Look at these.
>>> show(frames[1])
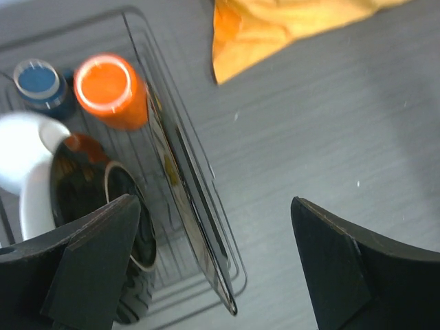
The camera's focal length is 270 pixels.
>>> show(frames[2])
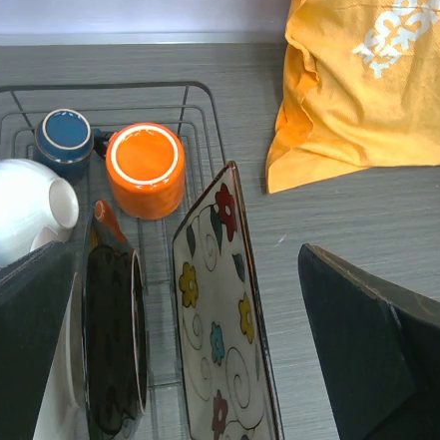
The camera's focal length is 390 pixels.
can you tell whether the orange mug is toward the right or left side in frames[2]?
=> Left
